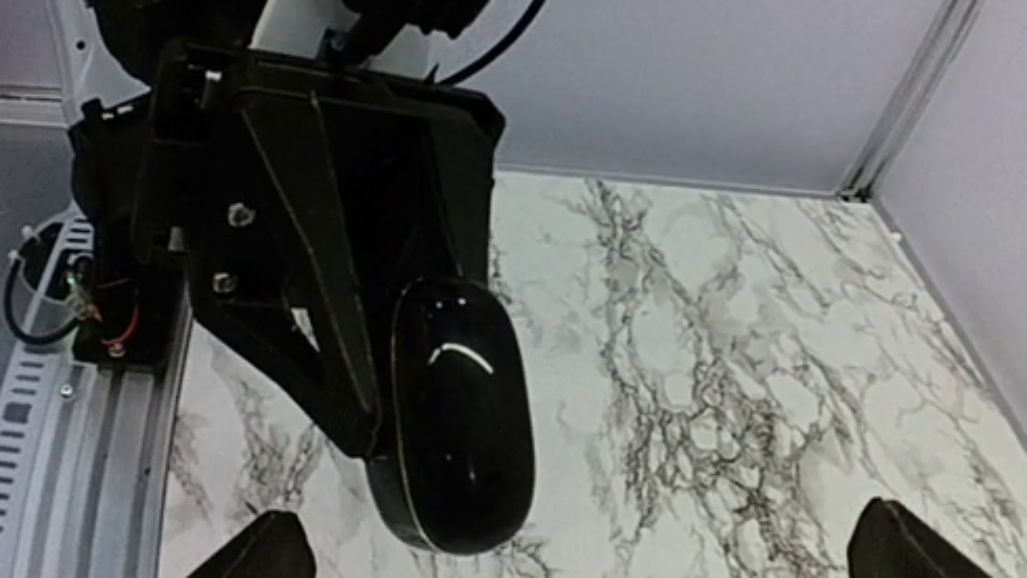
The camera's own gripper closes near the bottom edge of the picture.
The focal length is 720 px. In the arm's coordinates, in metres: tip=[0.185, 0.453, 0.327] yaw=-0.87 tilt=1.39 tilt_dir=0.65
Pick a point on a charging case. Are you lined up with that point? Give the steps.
Charging case: at (451, 415)
Where the gripper would land if it went straight down: below the image
Error right in the image ≈ -0.021 m
Error up in the image ≈ 0.026 m
Image right, in the arm's axes = (cos(yaw), sin(yaw)) = (cos(-0.87), sin(-0.87)) = (0.645, -0.764)
Image up, in the arm's axes = (-sin(yaw), cos(yaw)) = (0.764, 0.645)
Move = error right × image right + error up × image up = -0.021 × (0.645, -0.764) + 0.026 × (0.764, 0.645) = (0.006, 0.033) m
Target = tip + move = (0.185, 0.453) + (0.006, 0.033) = (0.191, 0.486) m
Distance to move = √(0.006² + 0.033²) = 0.034 m
Lined up (within 0.02 m)? 0.034 ≥ 0.02, so no
